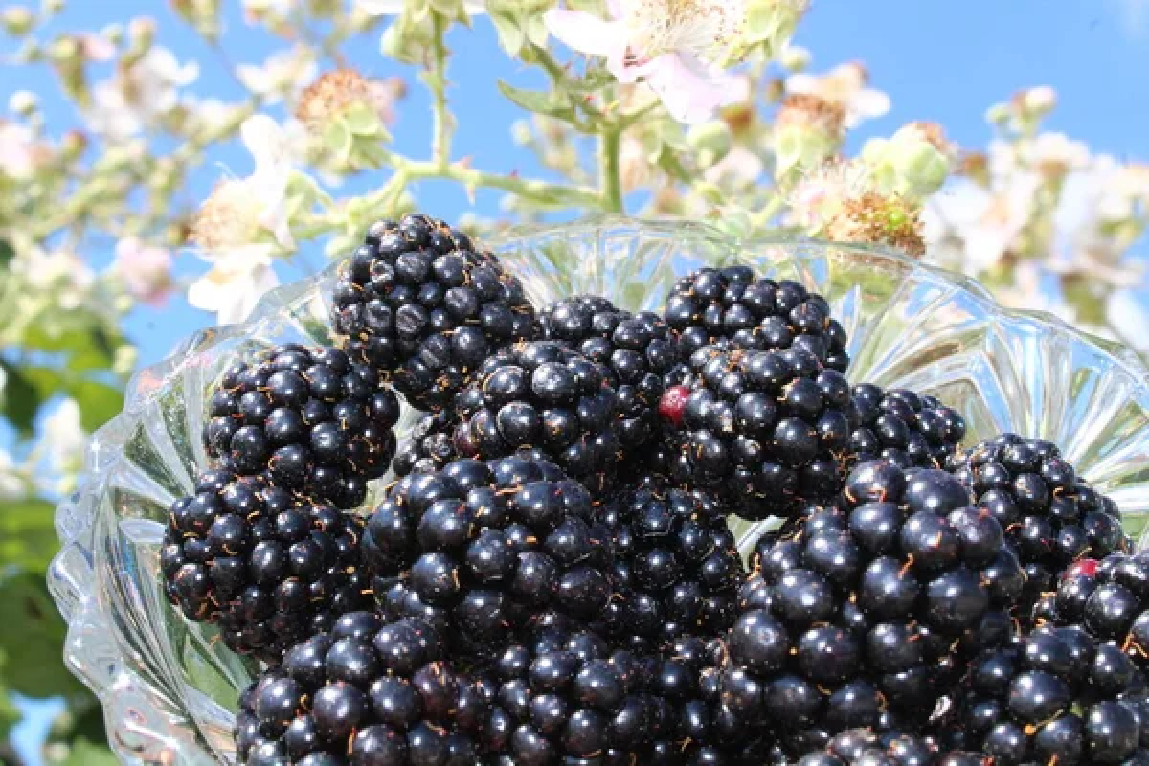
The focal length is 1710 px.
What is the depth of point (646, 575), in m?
0.176
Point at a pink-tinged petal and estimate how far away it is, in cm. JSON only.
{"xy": [690, 87], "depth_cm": 20.4}
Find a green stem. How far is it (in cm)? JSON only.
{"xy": [439, 94], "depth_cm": 21.7}
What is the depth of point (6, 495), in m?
0.284
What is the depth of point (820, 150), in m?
0.230
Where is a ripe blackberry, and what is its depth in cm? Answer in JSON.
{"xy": [862, 608], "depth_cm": 15.2}
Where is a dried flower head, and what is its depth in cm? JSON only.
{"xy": [855, 209], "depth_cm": 22.0}
